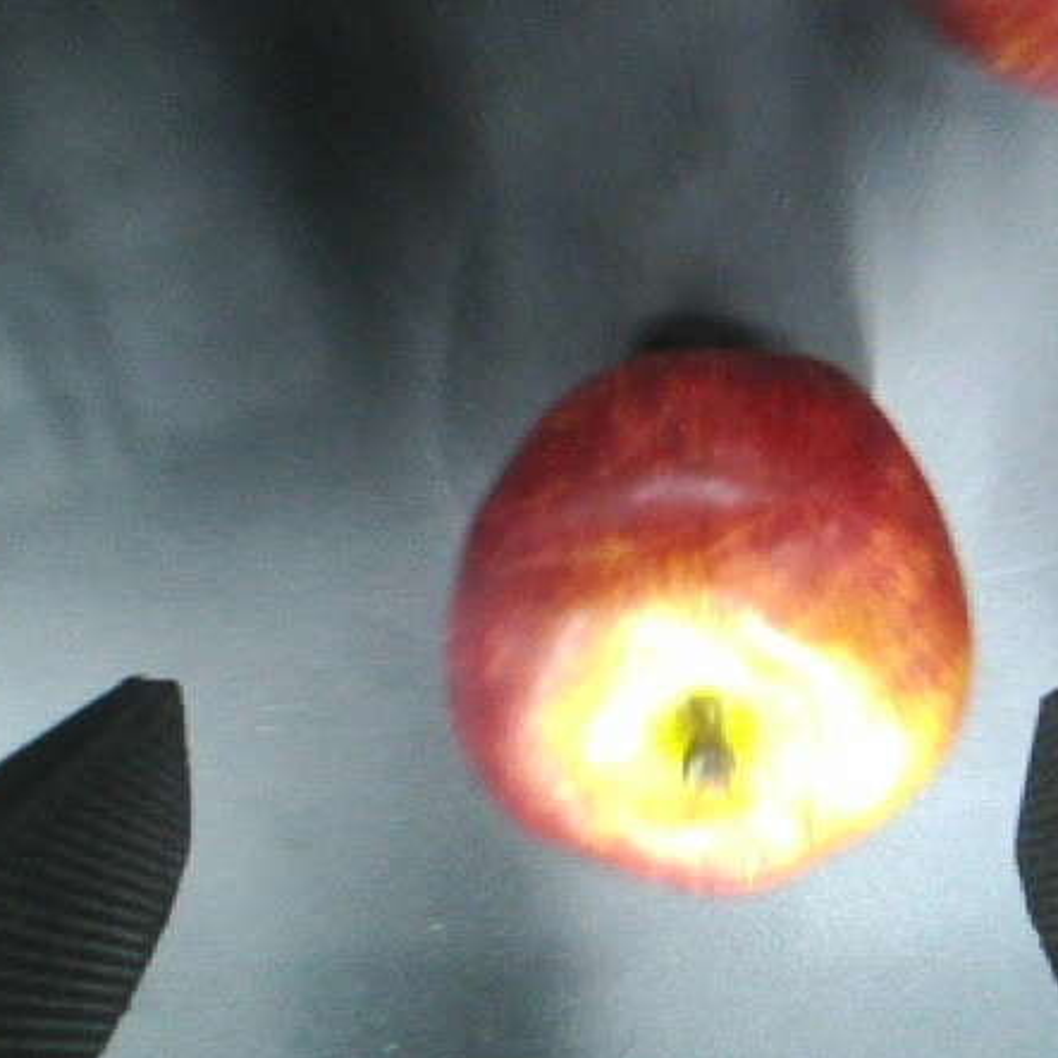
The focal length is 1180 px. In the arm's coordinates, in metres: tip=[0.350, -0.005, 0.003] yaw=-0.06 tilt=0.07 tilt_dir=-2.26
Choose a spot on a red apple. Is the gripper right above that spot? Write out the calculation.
Red apple: pixel (710, 624)
Going straight down, the gripper lands at: (639, 627)
Offset right in the picture ≈ 0.008 m
Offset up in the picture ≈ 0.001 m
Picture right, in the arm's axes = (cos(yaw), sin(yaw)) = (cos(-0.06), sin(-0.06)) = (0.998, -0.060)
Picture up, in the arm's axes = (-sin(yaw), cos(yaw)) = (0.060, 0.998)
Move = offset right × picture right + offset up × picture up = 0.008 × (0.998, -0.060) + 0.001 × (0.060, 0.998) = (0.008, 0.001) m
Target = tip + move = (0.350, -0.005) + (0.008, 0.001) = (0.358, -0.004) m
Distance to move = √(0.008² + 0.001²) = 0.008 m
Lined up (within 0.02 m)? 0.008 < 0.02, so yes
